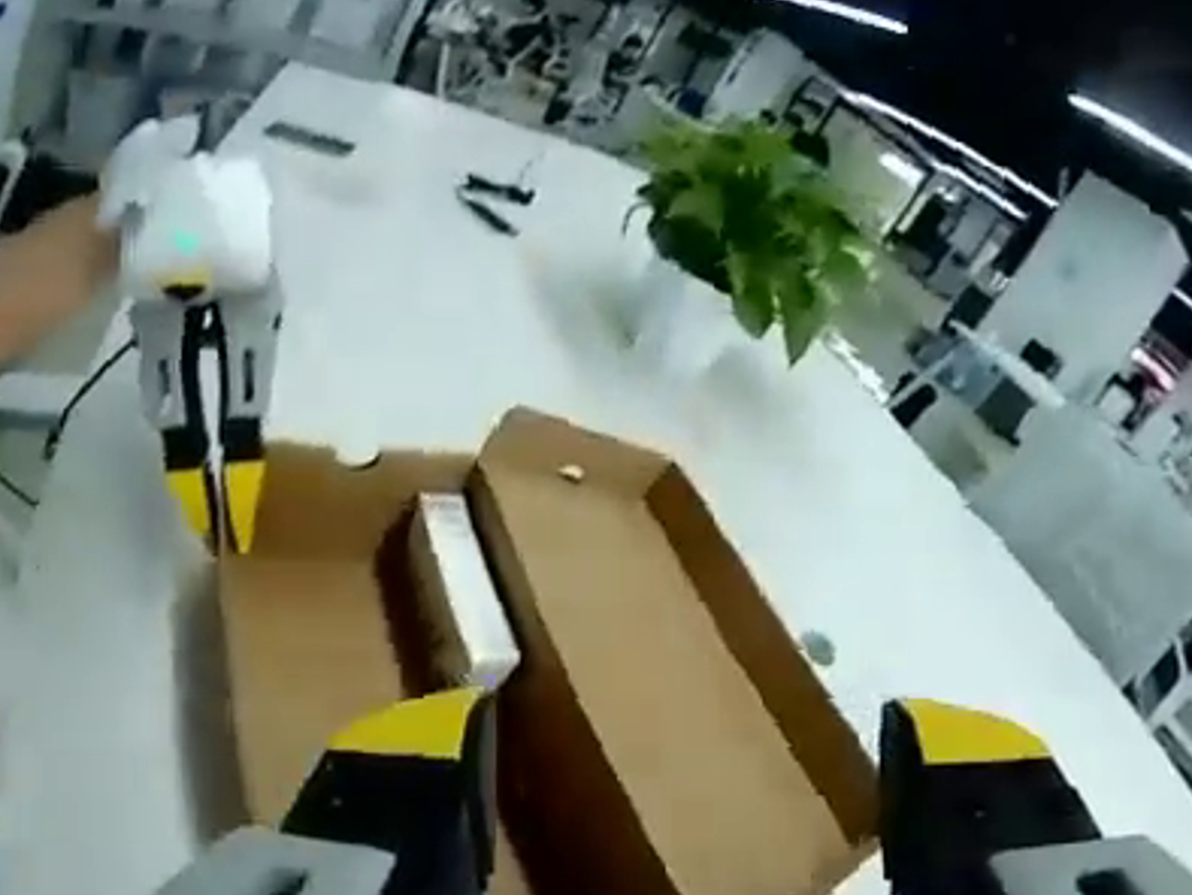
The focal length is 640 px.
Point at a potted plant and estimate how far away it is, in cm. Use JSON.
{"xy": [748, 225], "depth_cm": 71.0}
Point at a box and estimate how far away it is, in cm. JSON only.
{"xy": [688, 799], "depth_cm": 26.5}
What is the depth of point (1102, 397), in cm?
465.7
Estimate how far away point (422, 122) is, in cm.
128.4
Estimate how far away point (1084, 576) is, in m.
0.89
